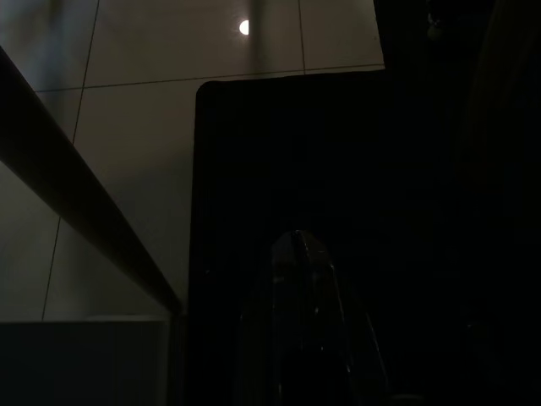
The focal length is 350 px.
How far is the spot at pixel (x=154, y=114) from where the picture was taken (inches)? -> Roughly 34.4 inches from the viewpoint.
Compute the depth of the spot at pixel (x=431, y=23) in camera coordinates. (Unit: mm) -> Estimated at 776 millimetres.
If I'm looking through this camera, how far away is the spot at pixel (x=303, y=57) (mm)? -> Approximately 889 millimetres.
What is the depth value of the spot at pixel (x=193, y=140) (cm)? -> Roughly 82.9 centimetres from the viewpoint.
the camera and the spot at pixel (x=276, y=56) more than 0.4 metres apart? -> Yes
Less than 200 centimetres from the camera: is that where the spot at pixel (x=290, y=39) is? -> Yes
